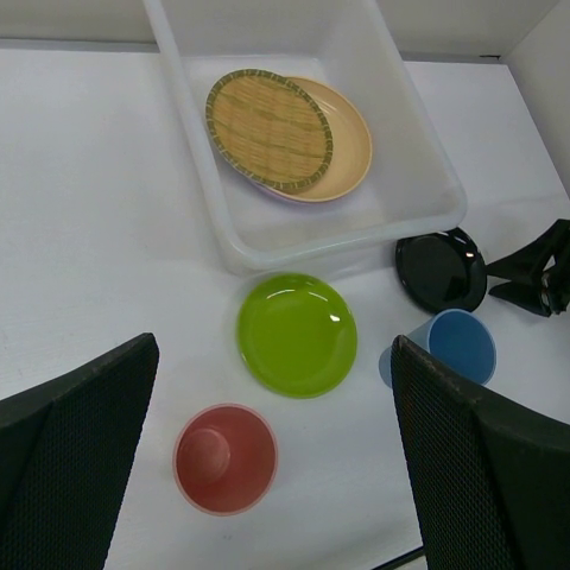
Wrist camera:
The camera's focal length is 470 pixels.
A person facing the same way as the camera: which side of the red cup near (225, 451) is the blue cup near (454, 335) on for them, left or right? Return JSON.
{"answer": "right"}
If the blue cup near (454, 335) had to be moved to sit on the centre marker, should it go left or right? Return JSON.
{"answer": "left"}
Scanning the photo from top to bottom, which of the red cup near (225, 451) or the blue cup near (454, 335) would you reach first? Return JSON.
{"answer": "the blue cup"}
